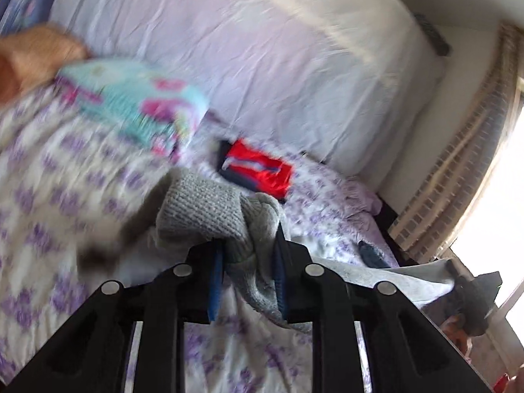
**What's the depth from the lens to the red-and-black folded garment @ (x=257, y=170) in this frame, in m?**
~0.757 metres

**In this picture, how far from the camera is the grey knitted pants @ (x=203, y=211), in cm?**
~9.8 centimetres

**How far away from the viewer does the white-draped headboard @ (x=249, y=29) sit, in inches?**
~33.0 inches

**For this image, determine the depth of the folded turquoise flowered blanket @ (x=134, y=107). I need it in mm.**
~544 millimetres

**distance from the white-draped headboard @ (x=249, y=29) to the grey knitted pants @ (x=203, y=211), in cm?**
~93.2 centimetres

